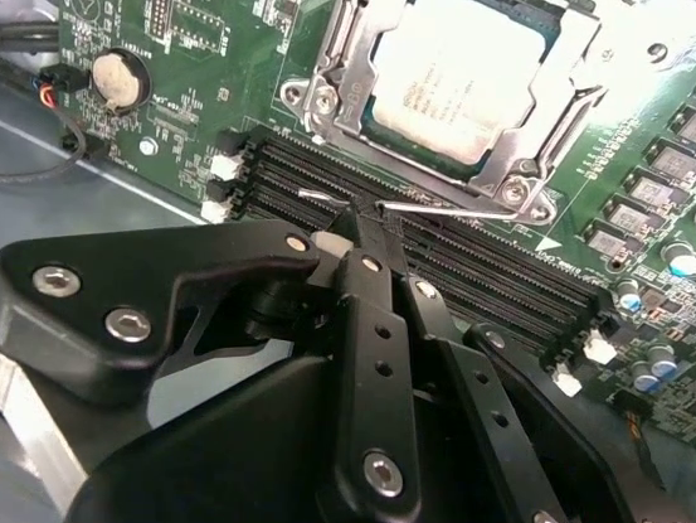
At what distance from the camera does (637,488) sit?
0.287 ft

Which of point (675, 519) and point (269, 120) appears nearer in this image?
point (675, 519)

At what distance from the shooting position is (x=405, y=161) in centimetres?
17.0

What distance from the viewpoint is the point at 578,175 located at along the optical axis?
162 mm

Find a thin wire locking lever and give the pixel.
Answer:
[461, 212]

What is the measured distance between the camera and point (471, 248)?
18.5cm

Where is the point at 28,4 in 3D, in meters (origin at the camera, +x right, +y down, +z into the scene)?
(-0.134, -0.108, 0.202)

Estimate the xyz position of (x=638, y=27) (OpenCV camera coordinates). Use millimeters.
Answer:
(78, -63, 134)

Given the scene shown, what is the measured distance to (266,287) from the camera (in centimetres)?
10.4

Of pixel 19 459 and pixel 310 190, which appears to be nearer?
pixel 19 459

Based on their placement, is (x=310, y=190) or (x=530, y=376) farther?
(x=310, y=190)

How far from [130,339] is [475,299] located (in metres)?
0.151

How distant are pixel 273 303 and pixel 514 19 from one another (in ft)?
0.335

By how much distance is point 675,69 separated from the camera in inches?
5.46

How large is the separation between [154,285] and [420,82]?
10.8cm

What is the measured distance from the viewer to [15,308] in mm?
62

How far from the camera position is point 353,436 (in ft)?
0.215

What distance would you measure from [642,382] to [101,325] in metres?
0.190

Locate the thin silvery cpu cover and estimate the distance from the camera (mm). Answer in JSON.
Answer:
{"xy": [351, 27], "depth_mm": 150}
